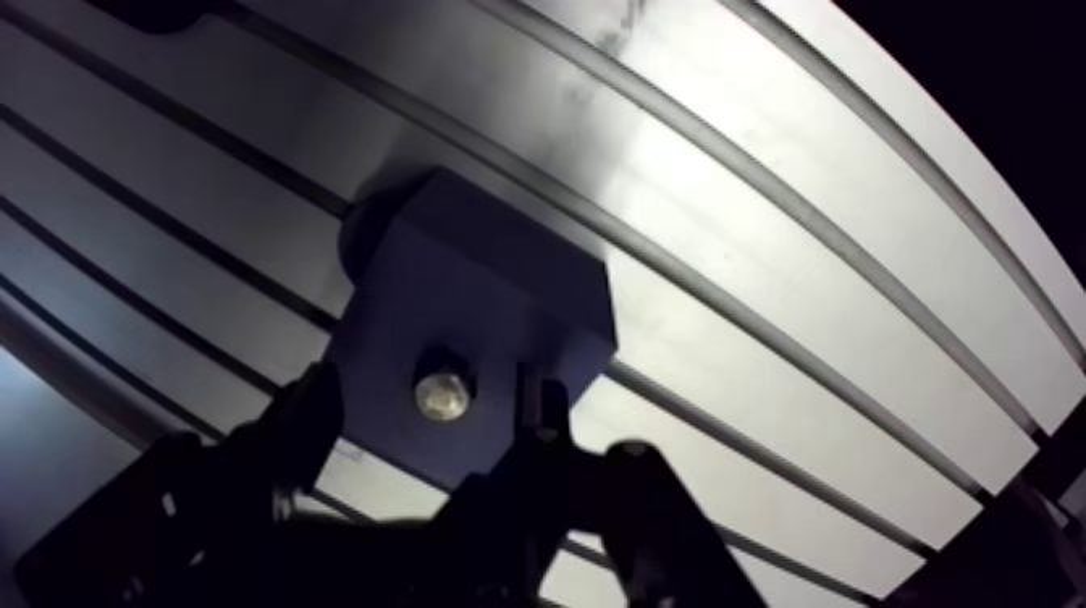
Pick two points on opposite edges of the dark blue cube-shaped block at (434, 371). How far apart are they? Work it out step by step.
Physical span: about 9.8 cm
Edge pixels: (384, 457), (525, 217)
Apparent span = sqrt((525 - 384)^2 + (457 - 217)^2) = 278 px
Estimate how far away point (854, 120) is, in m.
0.21
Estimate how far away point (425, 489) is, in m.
0.30
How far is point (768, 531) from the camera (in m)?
0.30
